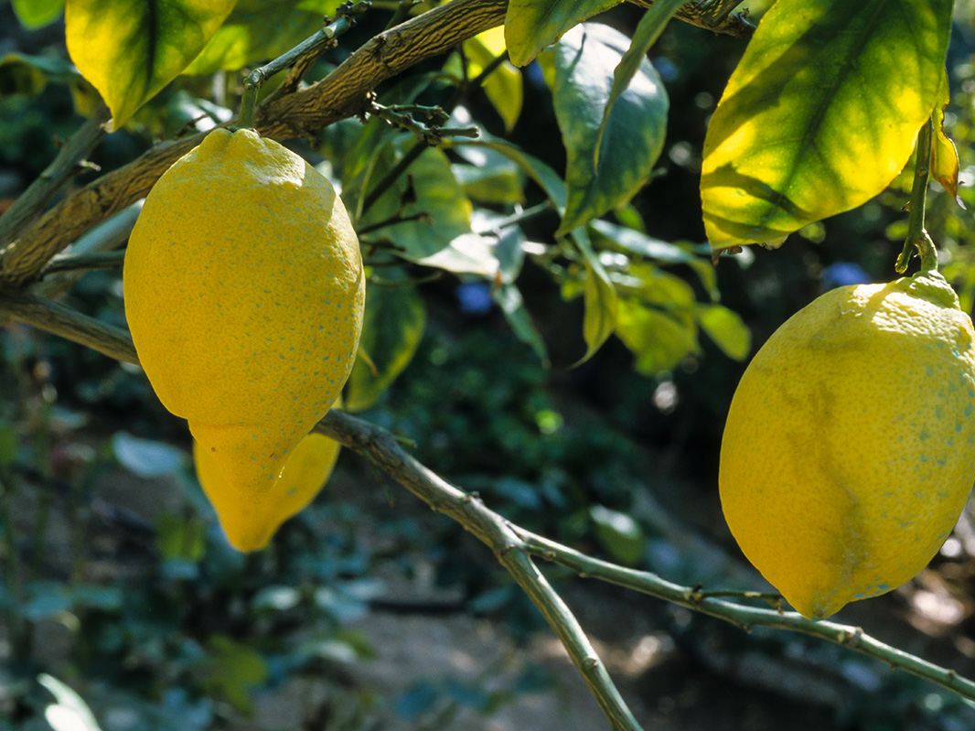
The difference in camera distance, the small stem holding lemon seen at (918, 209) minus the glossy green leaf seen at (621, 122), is -12.9 cm.
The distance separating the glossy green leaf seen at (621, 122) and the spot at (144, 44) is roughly 17.8 cm.
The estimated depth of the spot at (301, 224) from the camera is 33.1 cm.
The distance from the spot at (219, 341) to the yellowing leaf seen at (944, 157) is 20.8 cm.
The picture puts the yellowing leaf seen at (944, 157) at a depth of 33.9 cm.
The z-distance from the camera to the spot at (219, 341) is 32.4 cm.
